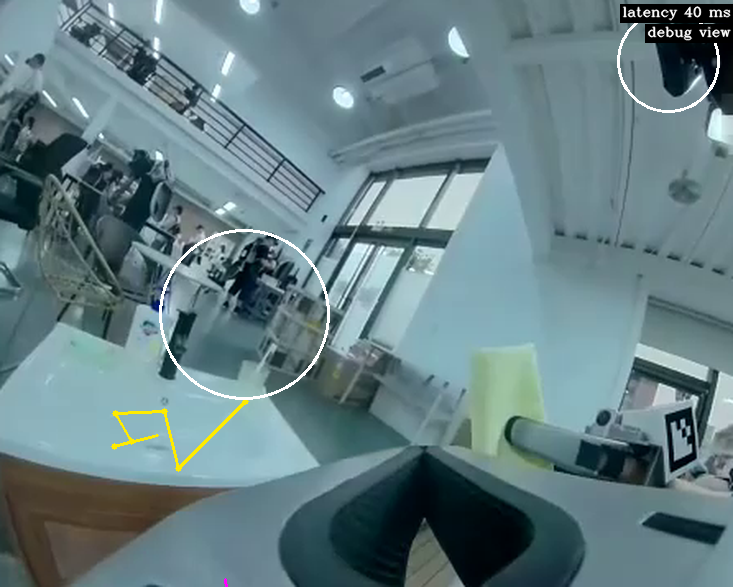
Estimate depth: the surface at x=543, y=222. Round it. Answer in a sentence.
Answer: The camera is separated from the surface at x=543, y=222 by 1.9 meters.
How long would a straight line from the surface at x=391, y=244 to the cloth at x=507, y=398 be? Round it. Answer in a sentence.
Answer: The straight-line distance between the surface at x=391, y=244 and the cloth at x=507, y=398 is 4.3 meters.
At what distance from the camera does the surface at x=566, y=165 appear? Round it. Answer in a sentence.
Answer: The image puts the surface at x=566, y=165 at a depth of 1.5 meters.
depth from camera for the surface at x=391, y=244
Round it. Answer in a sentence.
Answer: The distance between the lens and the surface at x=391, y=244 is 4.3 meters.
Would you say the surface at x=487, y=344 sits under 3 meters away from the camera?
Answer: Yes.
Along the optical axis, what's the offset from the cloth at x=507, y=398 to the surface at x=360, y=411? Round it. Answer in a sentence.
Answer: The difference in camera distance, the surface at x=360, y=411 minus the cloth at x=507, y=398, is 2.3 meters.
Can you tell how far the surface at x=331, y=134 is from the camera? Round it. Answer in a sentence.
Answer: The surface at x=331, y=134 has a depth from the camera of 5.7 meters.
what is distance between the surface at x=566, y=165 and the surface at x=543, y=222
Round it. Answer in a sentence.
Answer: The real-world distance between the surface at x=566, y=165 and the surface at x=543, y=222 is approximately 0.6 meters.
